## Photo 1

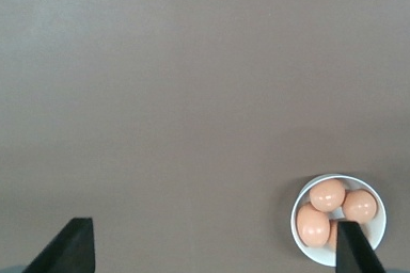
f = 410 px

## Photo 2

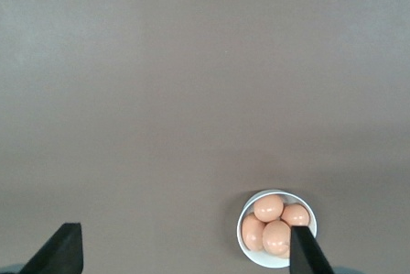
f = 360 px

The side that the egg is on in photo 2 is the right.
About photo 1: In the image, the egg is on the right.
